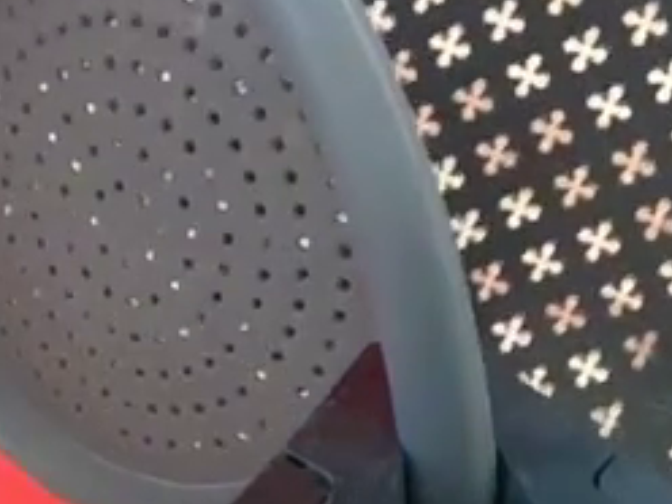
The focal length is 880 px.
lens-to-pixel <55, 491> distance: 16.6 cm
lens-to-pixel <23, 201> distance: 15.7 cm
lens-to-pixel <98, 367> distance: 16.0 cm
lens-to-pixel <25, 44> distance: 14.7 cm
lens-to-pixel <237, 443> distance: 15.1 cm
